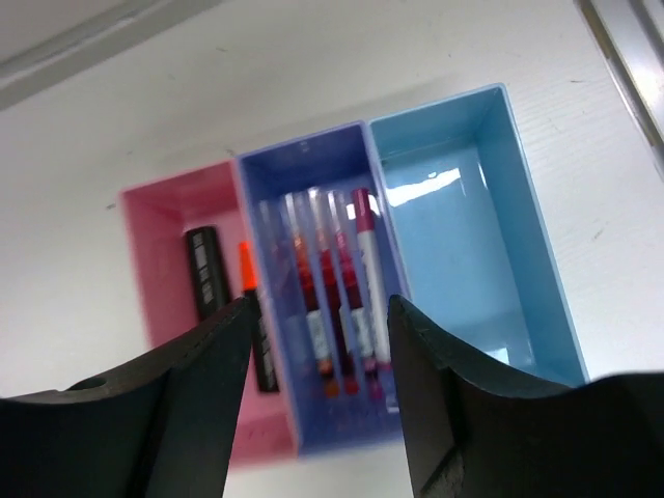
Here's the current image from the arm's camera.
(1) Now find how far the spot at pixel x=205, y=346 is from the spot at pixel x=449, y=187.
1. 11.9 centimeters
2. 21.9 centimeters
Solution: 2
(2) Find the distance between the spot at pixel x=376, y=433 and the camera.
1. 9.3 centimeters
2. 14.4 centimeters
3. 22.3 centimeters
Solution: 3
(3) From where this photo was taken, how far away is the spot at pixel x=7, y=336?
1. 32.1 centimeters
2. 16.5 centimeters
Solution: 1
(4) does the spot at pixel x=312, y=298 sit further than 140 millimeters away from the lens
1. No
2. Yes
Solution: 2
